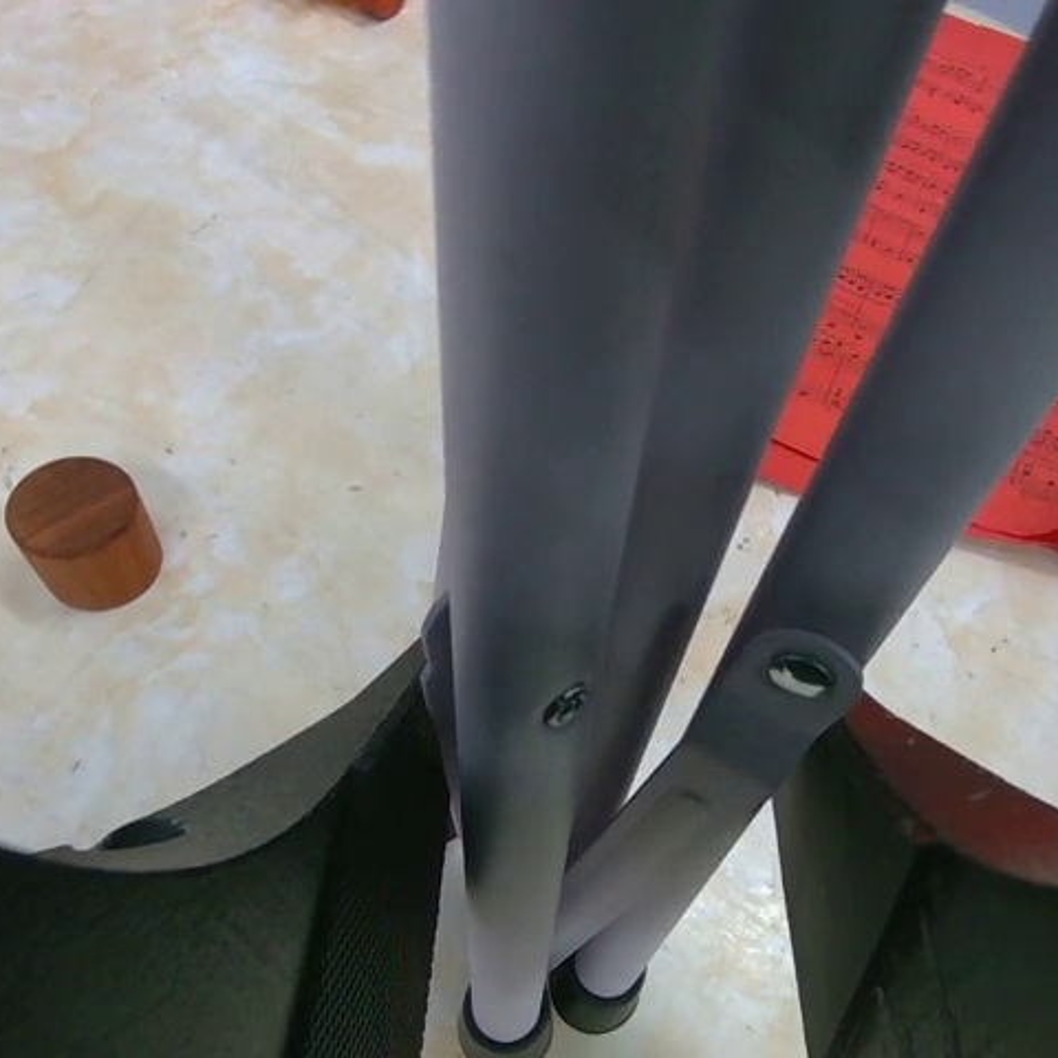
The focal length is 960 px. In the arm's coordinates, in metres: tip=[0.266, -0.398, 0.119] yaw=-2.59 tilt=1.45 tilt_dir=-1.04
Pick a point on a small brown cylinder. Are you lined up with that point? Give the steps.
Small brown cylinder: at (78, 527)
Going straight down, the gripper lands at: (550, 837)
Gap right in the image ≈ -0.118 m
Gap up in the image ≈ 0.058 m
Image right, in the arm's axes = (cos(yaw), sin(yaw)) = (cos(-2.59), sin(-2.59)) = (-0.852, -0.524)
Image up, in the arm's axes = (-sin(yaw), cos(yaw)) = (0.524, -0.852)
Move = gap right * image right + gap up * image up = -0.118 * (-0.852, -0.524) + 0.058 * (0.524, -0.852) = (0.131, 0.012) m
Target = tip + move = (0.266, -0.398) + (0.131, 0.012) = (0.397, -0.386) m
Length of the move = sqrt(0.131^2 + 0.012^2) = 0.132 m
Lined up (within 0.02 m)? 0.132 >= 0.02, so no
